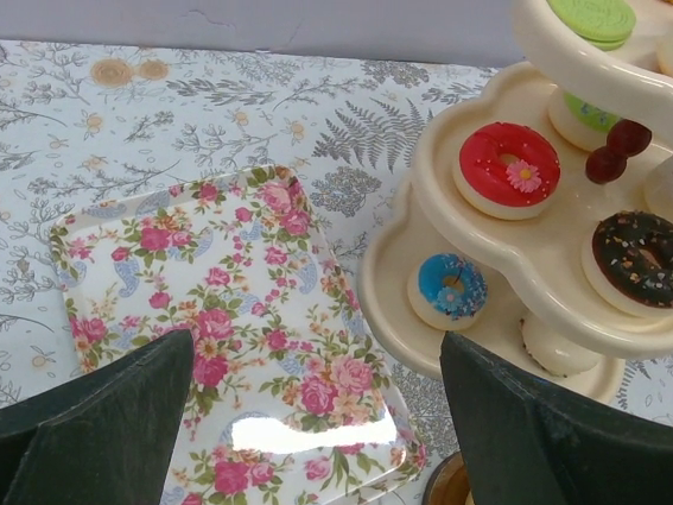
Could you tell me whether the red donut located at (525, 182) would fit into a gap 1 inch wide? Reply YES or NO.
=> NO
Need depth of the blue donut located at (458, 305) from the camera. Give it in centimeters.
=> 38.1 centimeters
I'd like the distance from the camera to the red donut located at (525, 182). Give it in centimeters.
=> 27.9 centimeters
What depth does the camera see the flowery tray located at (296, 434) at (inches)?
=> 13.8 inches
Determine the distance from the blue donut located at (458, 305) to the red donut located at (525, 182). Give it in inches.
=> 5.1 inches
